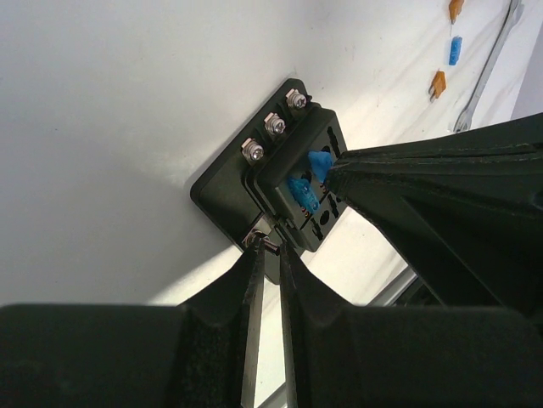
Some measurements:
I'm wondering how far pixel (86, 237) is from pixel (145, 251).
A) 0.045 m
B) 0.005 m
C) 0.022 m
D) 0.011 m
C) 0.022 m
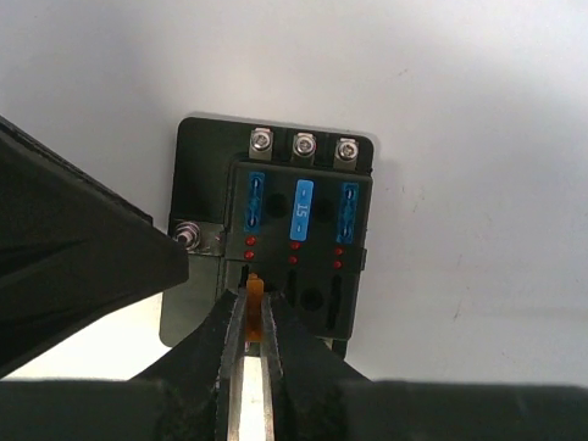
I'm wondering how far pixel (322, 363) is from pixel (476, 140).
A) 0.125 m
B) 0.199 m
A) 0.125 m
